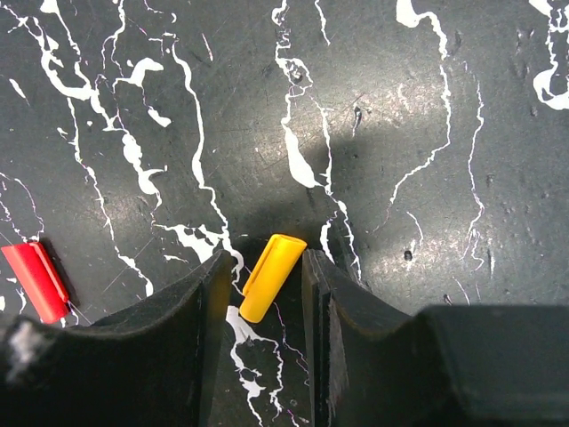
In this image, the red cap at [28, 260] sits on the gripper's left.
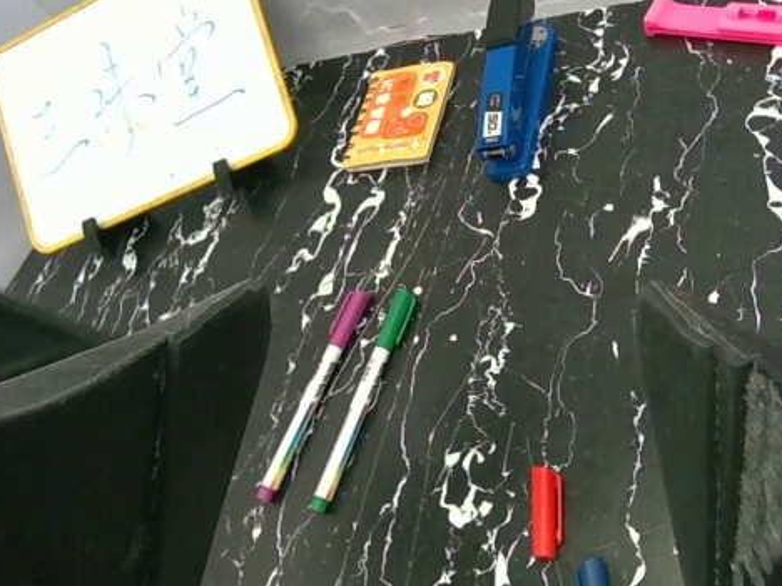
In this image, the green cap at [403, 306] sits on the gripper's left.
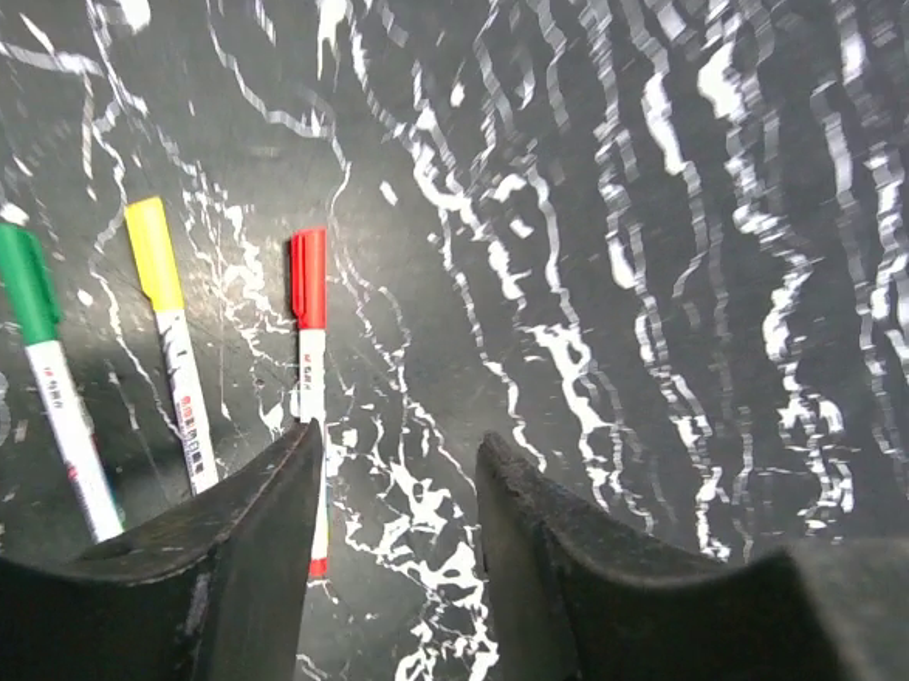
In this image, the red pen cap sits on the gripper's left.
